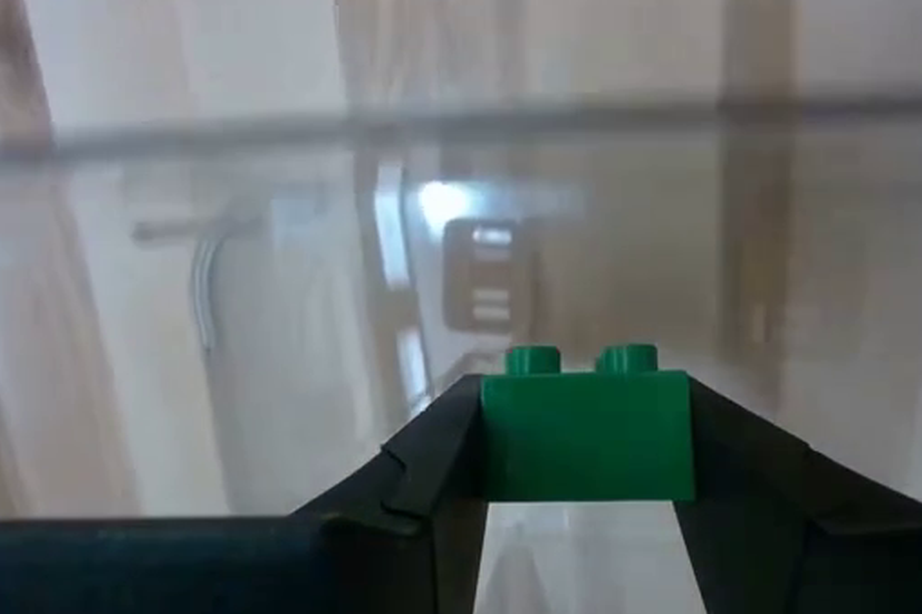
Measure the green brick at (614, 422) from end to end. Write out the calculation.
Physical span ~ 3.1 cm
Edges: (482, 422), (691, 422)
Span in pixels = 691 - 482 = 209 px
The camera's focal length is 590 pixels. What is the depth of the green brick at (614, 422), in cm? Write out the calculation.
Depth = focal length * physical span / span in pixels = 590 * 3.1 / 209 = 8.8 cm
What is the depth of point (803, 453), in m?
0.075
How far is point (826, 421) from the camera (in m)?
0.152
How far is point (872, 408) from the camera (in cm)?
14.9
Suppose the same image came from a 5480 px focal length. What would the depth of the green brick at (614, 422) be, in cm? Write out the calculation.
Depth = focal length * physical span / span in pixels = 5480 * 3.1 / 209 = 81.3 cm
